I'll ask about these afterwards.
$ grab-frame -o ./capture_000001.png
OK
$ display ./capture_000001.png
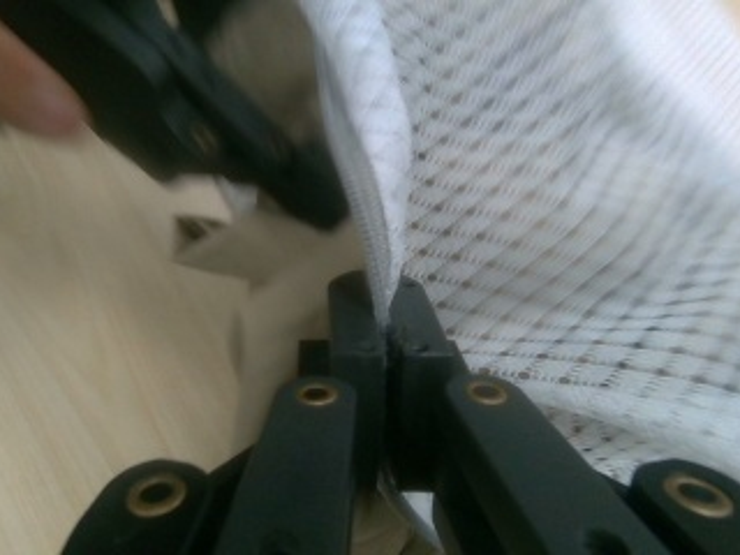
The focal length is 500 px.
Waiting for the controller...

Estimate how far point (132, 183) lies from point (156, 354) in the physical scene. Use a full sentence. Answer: Point (132, 183) lies at a distance from point (156, 354) of about 0.082 meters.
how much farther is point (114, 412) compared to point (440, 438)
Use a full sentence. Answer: From the viewpoint, point (114, 412) is farther than point (440, 438) by approximately 0.108 meters.
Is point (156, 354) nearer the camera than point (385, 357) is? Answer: No.
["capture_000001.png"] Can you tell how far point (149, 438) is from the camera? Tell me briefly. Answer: By my estimate, point (149, 438) is 0.182 meters from the camera.
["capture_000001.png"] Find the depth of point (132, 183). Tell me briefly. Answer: The camera sees point (132, 183) at a depth of 0.221 meters.
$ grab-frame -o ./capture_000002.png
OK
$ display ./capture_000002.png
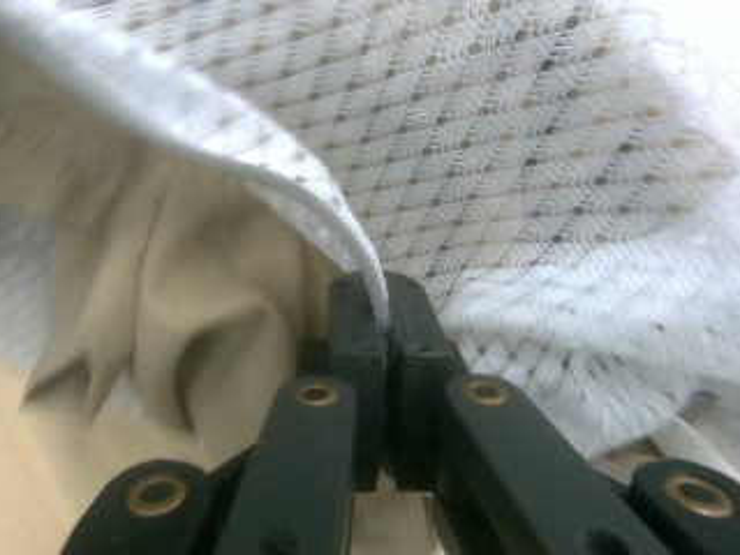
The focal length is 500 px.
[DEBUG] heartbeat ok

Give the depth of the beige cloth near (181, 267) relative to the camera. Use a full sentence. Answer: Relative to the camera, the beige cloth near (181, 267) sits at a depth of 0.134 meters.
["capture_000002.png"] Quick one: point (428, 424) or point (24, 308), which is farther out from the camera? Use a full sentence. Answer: Of point (24, 308) and point (428, 424), the more remote from the camera is point (24, 308).
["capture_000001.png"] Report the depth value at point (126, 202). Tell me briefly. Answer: In camera coordinates, point (126, 202) has a depth of 0.217 meters.
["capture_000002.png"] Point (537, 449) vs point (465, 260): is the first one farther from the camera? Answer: No.
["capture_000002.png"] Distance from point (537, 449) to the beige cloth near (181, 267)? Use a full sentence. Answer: The vector from the beige cloth near (181, 267) to point (537, 449) has a length of 0.105 meters.
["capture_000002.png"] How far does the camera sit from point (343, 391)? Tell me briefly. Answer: The z-distance from the camera to point (343, 391) is 0.071 meters.
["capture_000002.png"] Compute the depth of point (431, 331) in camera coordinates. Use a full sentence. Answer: The distance from the camera to point (431, 331) comes out to 0.085 meters.
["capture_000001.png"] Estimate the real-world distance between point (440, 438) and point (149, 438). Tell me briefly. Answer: From point (440, 438) to point (149, 438) it is 0.147 meters.
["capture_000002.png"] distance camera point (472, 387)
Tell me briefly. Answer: Point (472, 387) is at a depth of 0.073 meters.
